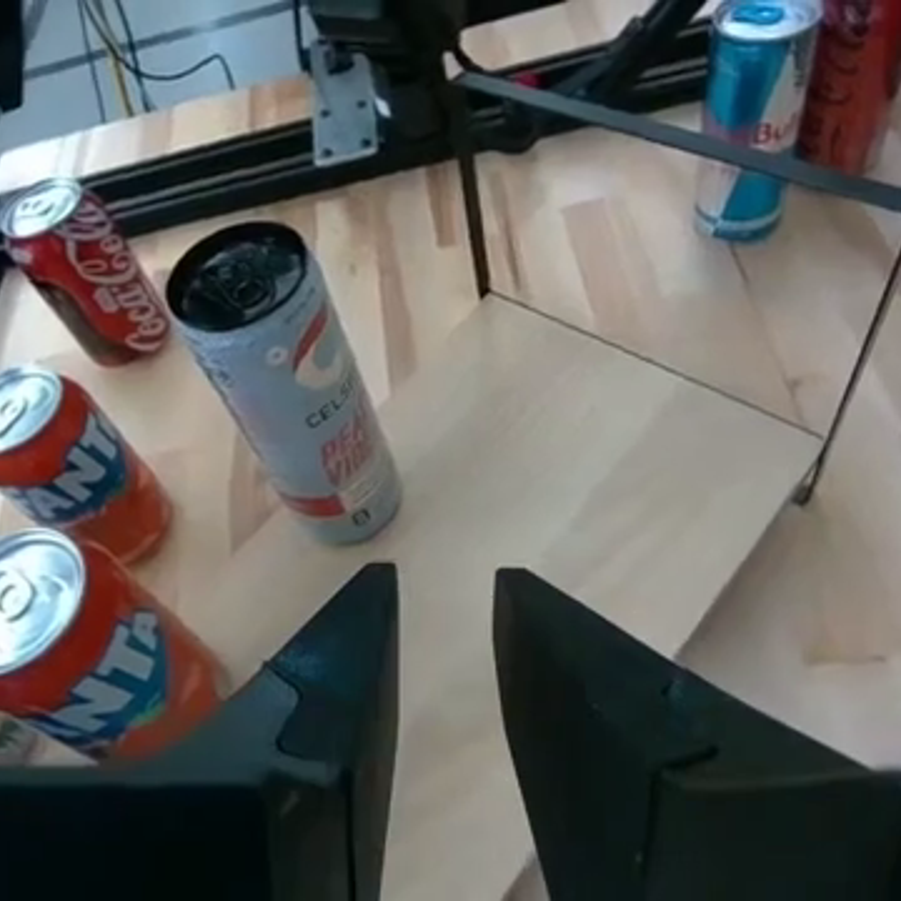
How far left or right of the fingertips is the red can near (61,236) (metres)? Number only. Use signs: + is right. -0.197
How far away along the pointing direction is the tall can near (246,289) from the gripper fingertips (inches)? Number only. 7.7
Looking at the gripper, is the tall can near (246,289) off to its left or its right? left
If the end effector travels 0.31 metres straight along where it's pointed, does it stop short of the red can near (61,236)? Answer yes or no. Yes.
